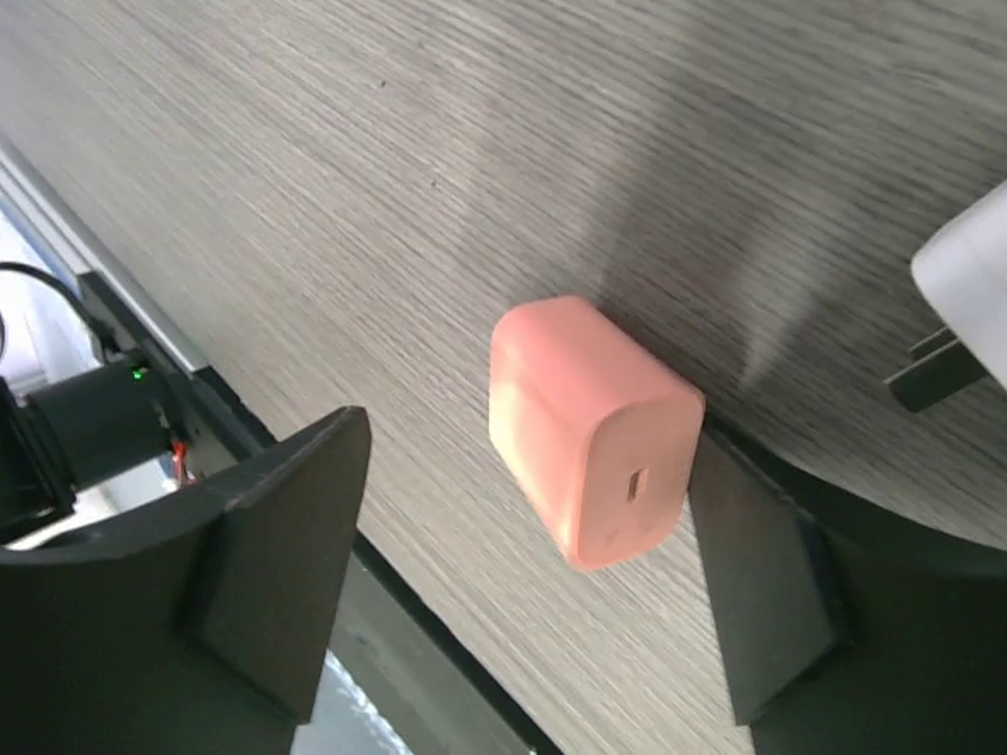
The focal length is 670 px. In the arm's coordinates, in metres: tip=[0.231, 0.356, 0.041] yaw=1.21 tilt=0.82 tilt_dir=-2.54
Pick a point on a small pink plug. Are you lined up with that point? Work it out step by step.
Small pink plug: at (593, 432)
Spot straight below the gripper: (523, 425)
Offset right in the picture ≈ 0.026 m
Offset up in the picture ≈ 0.013 m
Picture right, in the arm's axes = (cos(yaw), sin(yaw)) = (cos(1.21), sin(1.21)) = (0.353, 0.936)
Picture up, in the arm's axes = (-sin(yaw), cos(yaw)) = (-0.936, 0.353)
Move = offset right × picture right + offset up × picture up = 0.026 × (0.353, 0.936) + 0.013 × (-0.936, 0.353) = (-0.003, 0.029) m
Target = tip + move = (0.231, 0.356) + (-0.003, 0.029) = (0.228, 0.385) m
Length of the move = √((-0.003)² + 0.029²) = 0.029 m
Lined up (within 0.02 m)? 0.029 ≥ 0.02, so no
